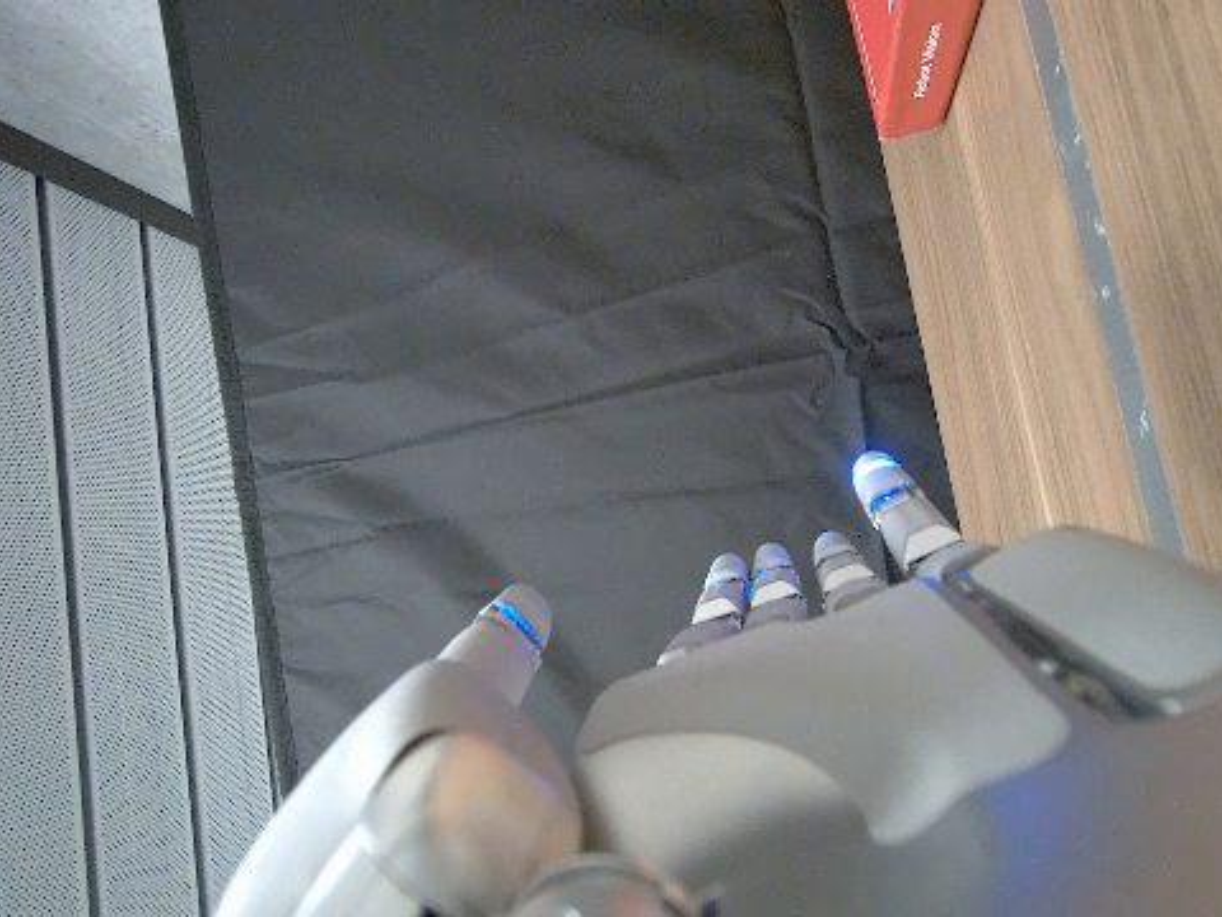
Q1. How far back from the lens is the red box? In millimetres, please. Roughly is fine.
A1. 305

